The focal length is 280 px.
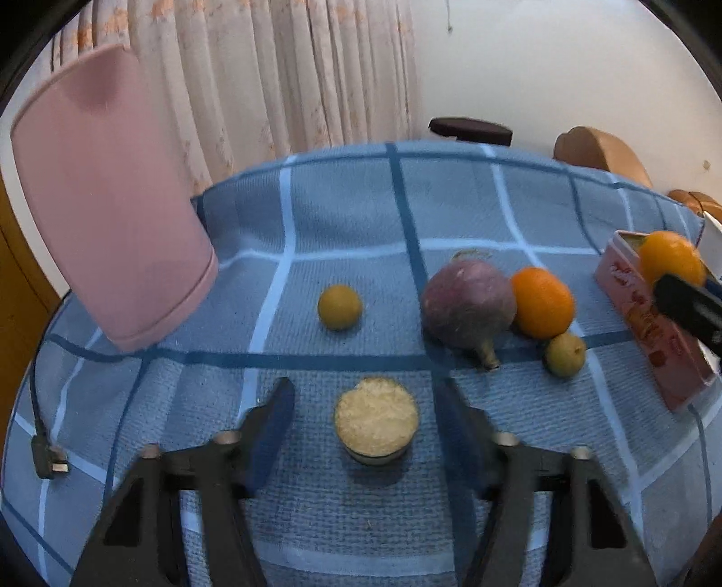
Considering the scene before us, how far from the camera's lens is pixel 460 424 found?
8.3cm

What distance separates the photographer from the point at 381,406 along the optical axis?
0.104m

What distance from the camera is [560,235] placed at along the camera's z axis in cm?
22.0

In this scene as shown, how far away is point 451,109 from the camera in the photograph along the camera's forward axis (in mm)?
1852

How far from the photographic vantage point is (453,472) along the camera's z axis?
105 mm

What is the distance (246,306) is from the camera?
185mm

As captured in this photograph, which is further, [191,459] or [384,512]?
[384,512]

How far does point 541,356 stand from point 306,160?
26.2cm

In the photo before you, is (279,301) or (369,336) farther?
(279,301)

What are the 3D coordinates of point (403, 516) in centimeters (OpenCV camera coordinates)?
(1.7, 8.7, 9.3)

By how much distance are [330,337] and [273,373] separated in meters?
0.040

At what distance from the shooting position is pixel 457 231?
0.217 m

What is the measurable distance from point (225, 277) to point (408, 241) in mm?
154

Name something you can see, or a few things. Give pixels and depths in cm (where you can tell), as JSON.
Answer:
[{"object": "tin", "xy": [650, 334]}, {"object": "tall pink kettle", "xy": [103, 198]}, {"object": "purple fruit", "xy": [467, 306], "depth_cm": 12.3}, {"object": "cut half fruit", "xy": [376, 417], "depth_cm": 10.1}]

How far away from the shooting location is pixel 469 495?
3.79 inches

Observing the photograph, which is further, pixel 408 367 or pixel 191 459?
pixel 408 367

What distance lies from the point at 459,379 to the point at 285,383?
8.8 cm

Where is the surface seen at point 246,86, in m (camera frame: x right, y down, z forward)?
(-0.425, -0.815, 0.692)
